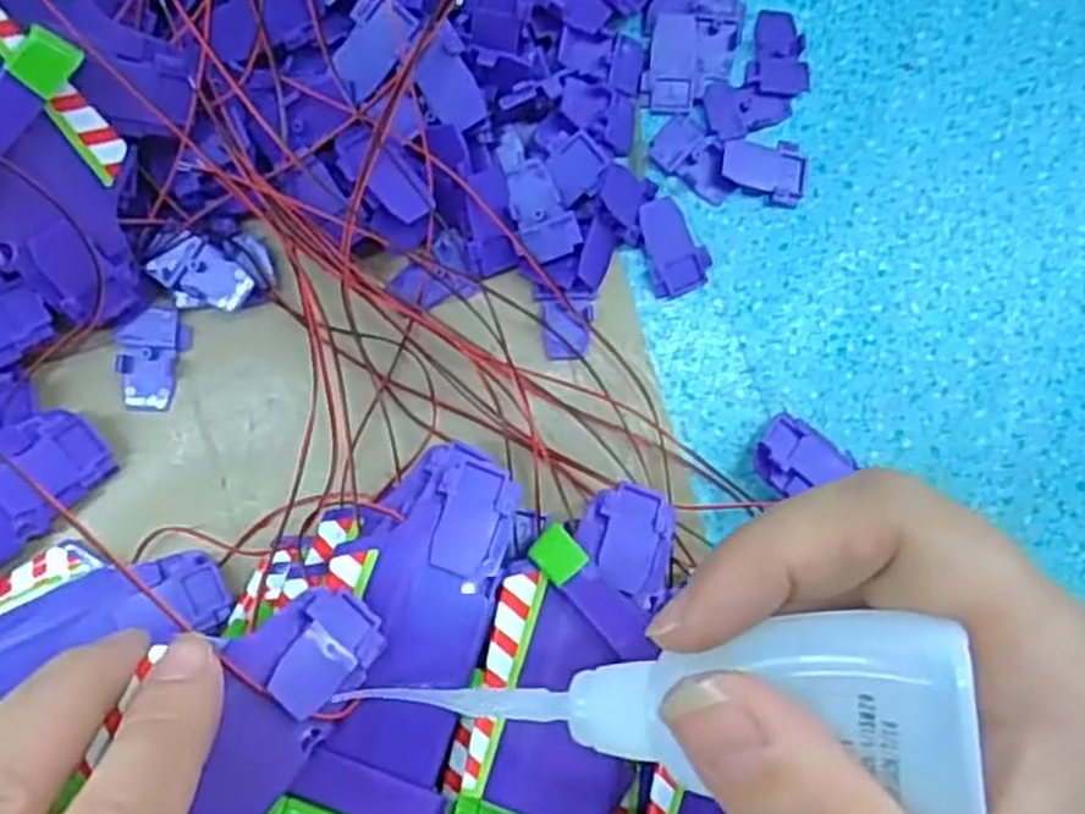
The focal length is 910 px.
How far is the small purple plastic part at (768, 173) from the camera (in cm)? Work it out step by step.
Edges: (721, 165), (804, 179)
Real size ≈ 2.4 cm
Size in the image = sqrt((804 - 721)^2 + (179 - 165)^2) = 84 px
Distance from the camera = focal length * real size / size in the image = 910 * 2.4 / 84 = 26.0 cm
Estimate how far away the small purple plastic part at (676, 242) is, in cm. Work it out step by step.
Edges: (664, 197), (685, 294)
Real size ≈ 2.8 cm
Size in the image = sqrt((685 - 664)^2 + (294 - 197)^2) = 99 px
Distance from the camera = focal length * real size / size in the image = 910 * 2.8 / 99 = 25.7 cm
